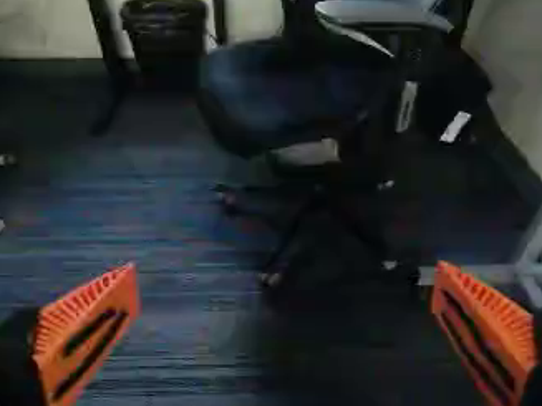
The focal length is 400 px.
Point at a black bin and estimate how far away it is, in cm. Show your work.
Pixel: (168, 37)
Edges: (131, 43), (204, 43)
Size in the image = 204 - 131 = 73 px
True size: about 33.0 cm
Distance = focal length * true size / size in the image = 400 * 33.0 / 73 = 180.8 cm
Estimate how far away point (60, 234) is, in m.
1.282
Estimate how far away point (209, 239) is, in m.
1.271
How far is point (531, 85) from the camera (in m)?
1.446
